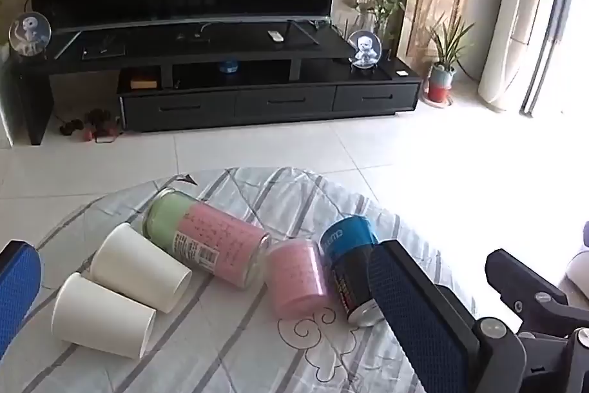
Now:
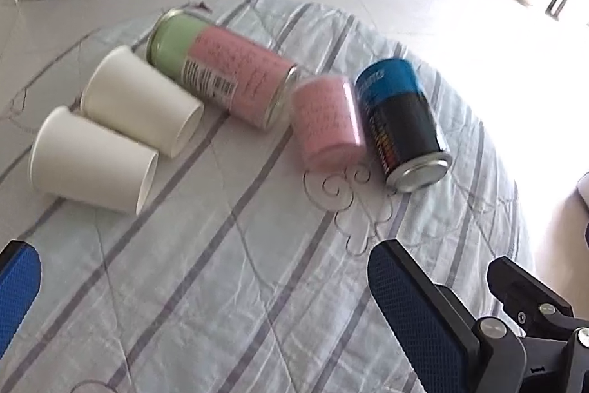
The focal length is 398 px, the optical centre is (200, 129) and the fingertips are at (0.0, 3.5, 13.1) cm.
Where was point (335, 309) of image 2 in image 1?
out of view
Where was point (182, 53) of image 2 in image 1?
[173, 228]
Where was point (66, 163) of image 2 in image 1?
[81, 319]
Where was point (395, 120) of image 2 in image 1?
[352, 271]
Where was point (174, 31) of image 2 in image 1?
[165, 209]
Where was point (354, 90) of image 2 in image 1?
[318, 248]
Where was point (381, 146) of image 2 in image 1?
[341, 293]
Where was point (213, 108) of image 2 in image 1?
[200, 272]
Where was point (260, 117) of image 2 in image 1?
[238, 277]
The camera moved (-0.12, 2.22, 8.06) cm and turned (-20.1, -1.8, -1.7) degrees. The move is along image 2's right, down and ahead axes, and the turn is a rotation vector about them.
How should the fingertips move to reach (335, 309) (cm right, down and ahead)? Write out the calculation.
Match in image 1: out of view, so can't triangulate
Estimated depth: about 26.9 cm
Right of the camera: about 10.3 cm
Down from the camera: about 13.7 cm
Offset = (right, down, depth) - fingertips = (10.3, 13.7, 26.9) - (0.0, 3.5, 13.1) = (10.3, 10.2, 13.8) cm
Would closing now pinch that exact spot? no
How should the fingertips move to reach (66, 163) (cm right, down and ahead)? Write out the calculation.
Match in image 1: (81, 319)
Lens distortion: too large to triangulate
Estimated depth: about 27.7 cm
Right of the camera: about -9.8 cm
Down from the camera: about 2.5 cm
Offset = (right, down, depth) - fingertips = (-9.8, 2.5, 27.7) - (0.0, 3.5, 13.1) = (-9.8, -1.0, 14.6) cm
Would closing now pinch that exact spot? no
